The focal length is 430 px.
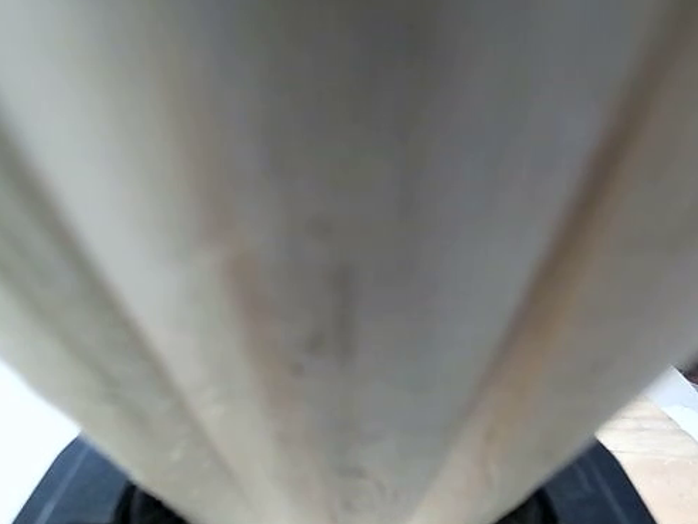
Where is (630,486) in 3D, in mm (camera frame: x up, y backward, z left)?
(-29, -55, -37)

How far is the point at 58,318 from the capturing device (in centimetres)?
5.6

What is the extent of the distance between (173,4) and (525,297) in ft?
0.169

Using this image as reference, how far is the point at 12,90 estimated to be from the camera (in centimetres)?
5.4

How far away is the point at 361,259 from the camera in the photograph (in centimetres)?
4.9

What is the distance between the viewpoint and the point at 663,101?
50 mm

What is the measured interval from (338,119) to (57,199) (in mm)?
36

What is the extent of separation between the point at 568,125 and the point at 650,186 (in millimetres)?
12

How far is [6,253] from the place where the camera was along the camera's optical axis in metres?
0.057

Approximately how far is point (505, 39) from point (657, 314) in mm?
37

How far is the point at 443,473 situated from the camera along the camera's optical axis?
0.183ft

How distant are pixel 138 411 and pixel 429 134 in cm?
4.9

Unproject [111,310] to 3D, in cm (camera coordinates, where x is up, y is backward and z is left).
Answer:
(-0.6, -5.4, 3.0)

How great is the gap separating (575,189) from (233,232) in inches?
1.56

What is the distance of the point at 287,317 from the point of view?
0.170ft

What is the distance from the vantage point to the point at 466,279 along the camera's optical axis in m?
0.051

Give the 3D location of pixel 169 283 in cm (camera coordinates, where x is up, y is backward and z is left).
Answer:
(-0.3, -5.3, 2.2)

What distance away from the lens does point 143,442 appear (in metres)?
0.055
